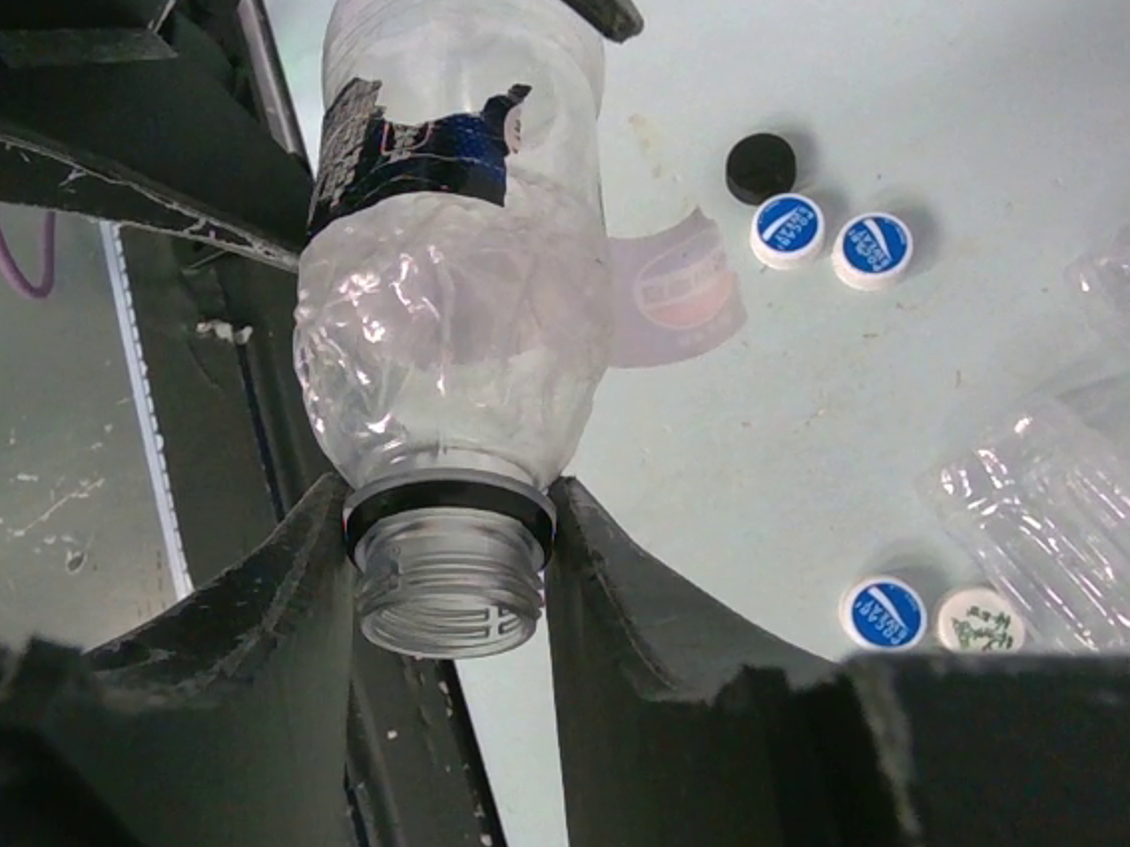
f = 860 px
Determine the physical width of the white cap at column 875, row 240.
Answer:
0.030 metres
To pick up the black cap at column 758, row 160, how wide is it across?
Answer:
0.029 metres
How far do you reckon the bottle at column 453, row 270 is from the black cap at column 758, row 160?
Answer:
0.296 metres
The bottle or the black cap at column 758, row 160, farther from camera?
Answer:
The black cap
